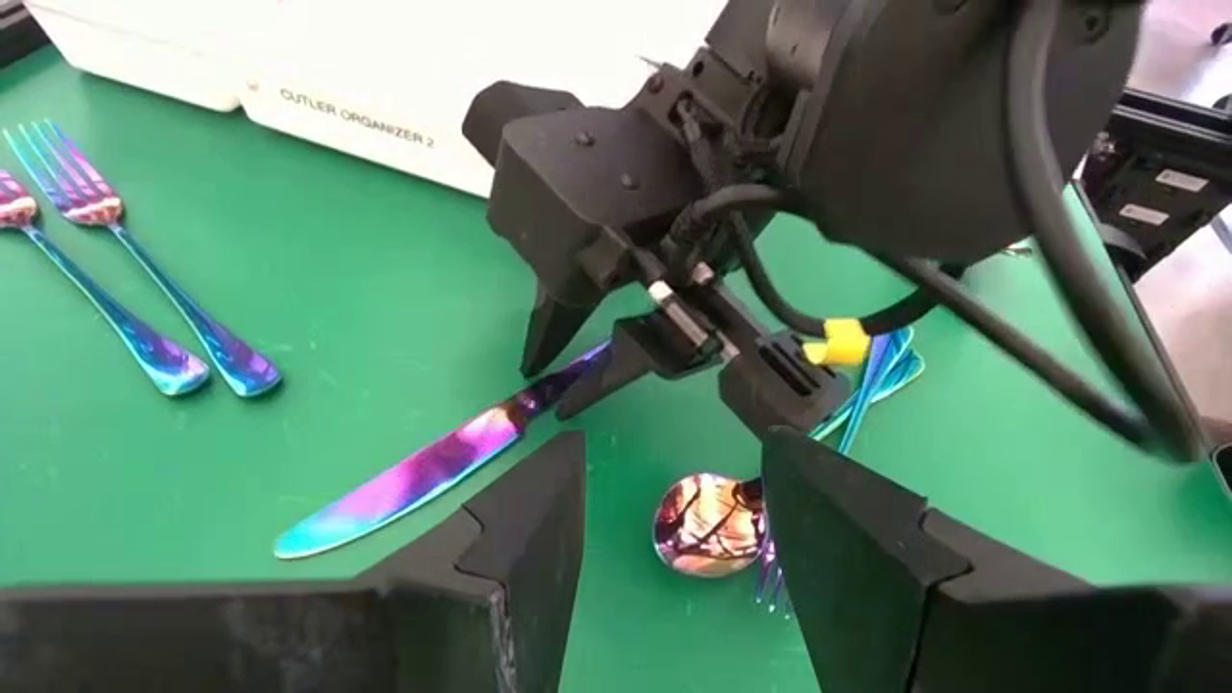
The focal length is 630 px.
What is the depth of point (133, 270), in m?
0.302
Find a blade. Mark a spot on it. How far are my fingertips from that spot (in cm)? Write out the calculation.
Where the fingertips would meet: at (679, 461), depth ≈ 11.0 cm
Blade: at (430, 472), depth ≈ 26.5 cm
Forward = object depth - fingertip depth = 26.5 - 11.0 = 15.5 cm
Right of the fingertips ≈ -9.1 cm
Down from the fingertips ≈ 3.2 cm
Total distance = √(forward² + right² + down²) = √(15.5² + (-9.1)² + 3.2²) = 18.3 cm
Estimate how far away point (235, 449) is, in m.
0.257
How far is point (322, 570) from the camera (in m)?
0.234
